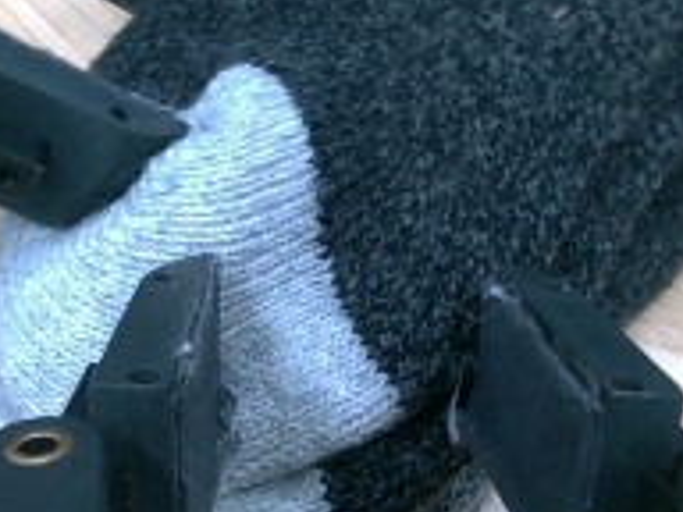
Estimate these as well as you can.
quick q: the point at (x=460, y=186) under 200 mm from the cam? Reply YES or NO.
YES
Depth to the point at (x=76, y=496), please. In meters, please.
Roughly 0.059 m from the viewpoint.
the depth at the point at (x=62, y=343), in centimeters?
About 10.6 cm from the camera.
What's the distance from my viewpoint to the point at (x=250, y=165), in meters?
Estimated at 0.117 m.
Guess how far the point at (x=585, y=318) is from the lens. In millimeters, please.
Roughly 86 mm.
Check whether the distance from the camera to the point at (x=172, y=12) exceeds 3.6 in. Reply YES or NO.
YES
